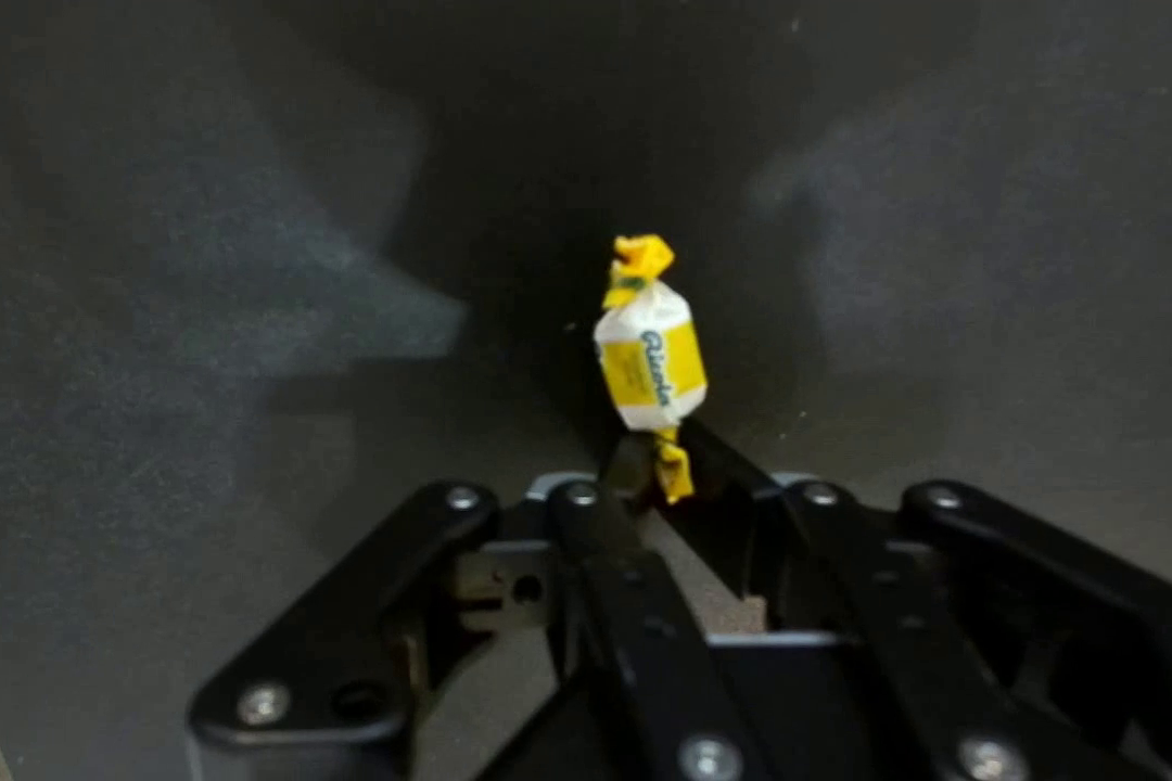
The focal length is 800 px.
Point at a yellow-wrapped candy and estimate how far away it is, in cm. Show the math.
Location: (647, 340)
Opposite edges: (620, 238), (686, 495)
Apparent span = √((686 − 620)² + (495 − 238)²) = 265 px
Actual span ≈ 4.9 cm
Distance = focal length × actual span ÷ apparent span = 800 × 4.9 ÷ 265 = 14.8 cm
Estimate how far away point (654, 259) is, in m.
0.15
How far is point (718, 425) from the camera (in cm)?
17.0
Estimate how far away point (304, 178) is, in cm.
15.2
